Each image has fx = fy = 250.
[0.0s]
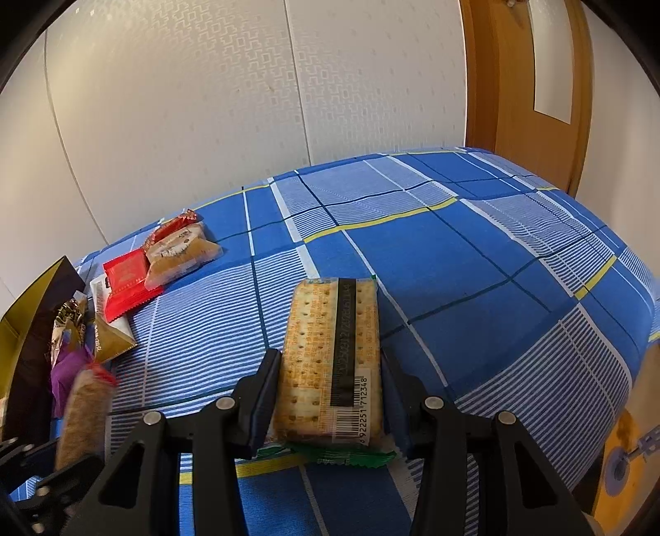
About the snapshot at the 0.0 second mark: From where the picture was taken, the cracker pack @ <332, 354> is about 11.0 cm away.
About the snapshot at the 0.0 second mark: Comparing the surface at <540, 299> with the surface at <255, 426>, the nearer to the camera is the surface at <255, 426>.
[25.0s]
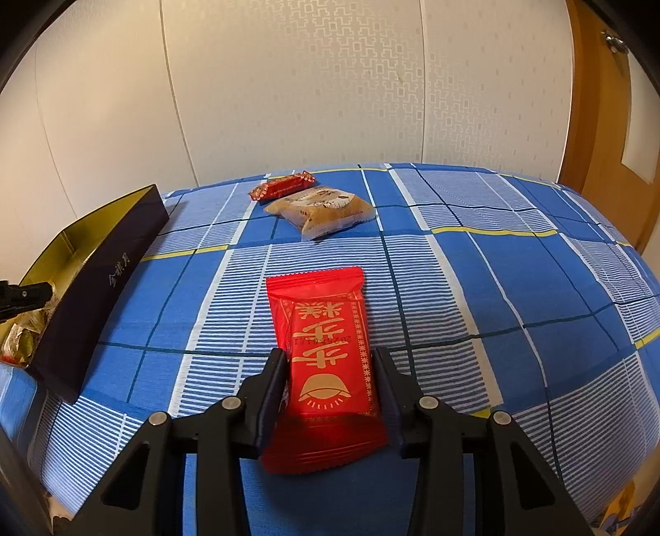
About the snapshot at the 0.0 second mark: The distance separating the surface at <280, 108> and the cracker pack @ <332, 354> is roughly 36.5 cm.
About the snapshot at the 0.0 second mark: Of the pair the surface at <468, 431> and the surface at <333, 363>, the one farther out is the surface at <333, 363>.
